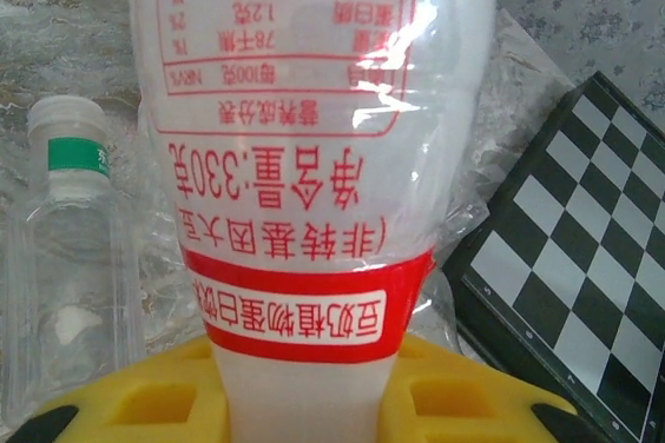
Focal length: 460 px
the checkerboard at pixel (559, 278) side relative to gripper (left/right)	Right.
gripper advance to level with the checkerboard	210 mm.
